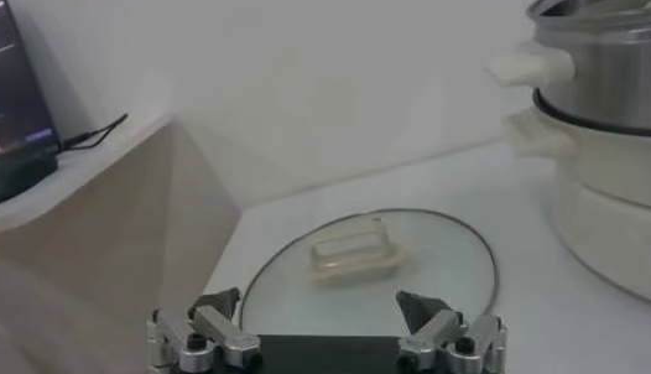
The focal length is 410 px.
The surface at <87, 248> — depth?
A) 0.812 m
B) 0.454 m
A
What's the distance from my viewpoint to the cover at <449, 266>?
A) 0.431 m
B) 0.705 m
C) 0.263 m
A
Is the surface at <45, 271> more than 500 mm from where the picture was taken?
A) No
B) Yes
B
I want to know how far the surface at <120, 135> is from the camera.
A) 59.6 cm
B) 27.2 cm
A
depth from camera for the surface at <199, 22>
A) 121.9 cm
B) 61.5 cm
B
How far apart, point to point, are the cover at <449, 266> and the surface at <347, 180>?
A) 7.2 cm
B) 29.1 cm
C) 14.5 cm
B
